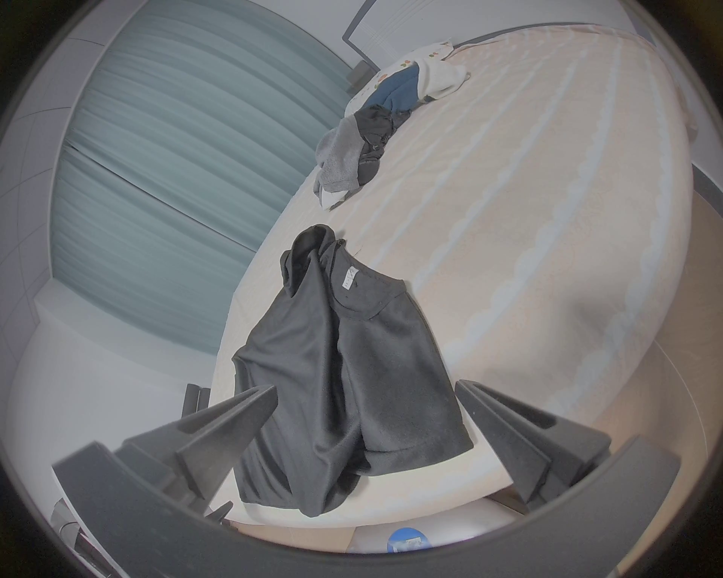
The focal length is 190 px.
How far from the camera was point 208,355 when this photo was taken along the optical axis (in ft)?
6.824

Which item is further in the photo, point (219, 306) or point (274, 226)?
point (219, 306)

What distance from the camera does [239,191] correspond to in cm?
127.5

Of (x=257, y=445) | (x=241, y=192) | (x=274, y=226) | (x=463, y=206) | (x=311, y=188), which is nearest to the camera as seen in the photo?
(x=463, y=206)

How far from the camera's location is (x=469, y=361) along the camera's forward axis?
12.3 centimetres

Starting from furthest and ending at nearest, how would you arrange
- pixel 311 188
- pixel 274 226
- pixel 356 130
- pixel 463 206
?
pixel 274 226 > pixel 311 188 > pixel 356 130 > pixel 463 206

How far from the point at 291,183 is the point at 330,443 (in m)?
1.668

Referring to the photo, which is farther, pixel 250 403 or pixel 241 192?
pixel 241 192

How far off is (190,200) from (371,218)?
67.53 inches

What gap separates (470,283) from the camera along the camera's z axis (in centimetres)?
14.6

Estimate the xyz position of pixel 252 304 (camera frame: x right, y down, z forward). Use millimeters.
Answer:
(-415, 55, 683)

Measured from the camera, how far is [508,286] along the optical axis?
0.122 metres

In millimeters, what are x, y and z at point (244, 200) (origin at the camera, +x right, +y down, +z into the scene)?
(-931, -712, 1326)

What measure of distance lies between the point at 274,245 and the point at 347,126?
616mm

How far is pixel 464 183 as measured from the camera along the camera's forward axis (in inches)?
7.43

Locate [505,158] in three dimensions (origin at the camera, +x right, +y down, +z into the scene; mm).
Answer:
(157, -144, 156)

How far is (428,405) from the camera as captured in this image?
0.121 m

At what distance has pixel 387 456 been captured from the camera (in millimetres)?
112

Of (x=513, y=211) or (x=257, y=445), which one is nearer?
(x=513, y=211)

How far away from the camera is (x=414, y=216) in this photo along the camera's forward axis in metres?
0.227

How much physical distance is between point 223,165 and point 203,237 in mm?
623

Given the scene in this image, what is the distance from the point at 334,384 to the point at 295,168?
5.305ft

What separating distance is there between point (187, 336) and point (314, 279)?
2.582 m
